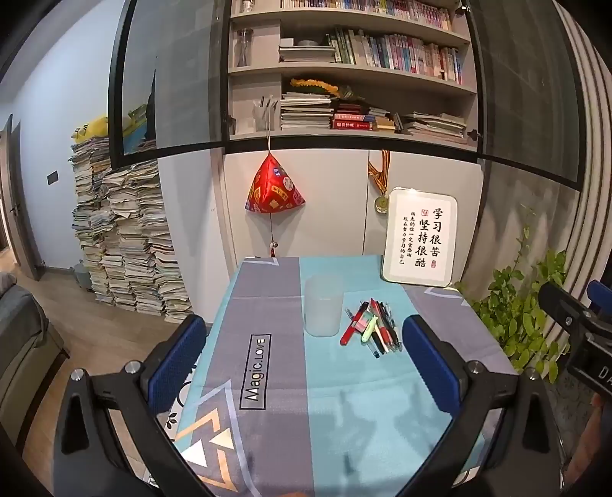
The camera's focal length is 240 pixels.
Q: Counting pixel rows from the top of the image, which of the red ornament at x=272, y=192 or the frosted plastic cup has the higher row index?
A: the frosted plastic cup
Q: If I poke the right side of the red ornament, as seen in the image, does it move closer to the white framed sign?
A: no
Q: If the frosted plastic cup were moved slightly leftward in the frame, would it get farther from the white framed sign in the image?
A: yes
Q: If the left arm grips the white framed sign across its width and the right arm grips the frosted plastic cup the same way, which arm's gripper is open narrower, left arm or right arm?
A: right arm
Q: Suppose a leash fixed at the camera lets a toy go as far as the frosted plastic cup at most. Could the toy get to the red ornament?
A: no
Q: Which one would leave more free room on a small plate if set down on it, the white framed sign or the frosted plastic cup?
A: the frosted plastic cup
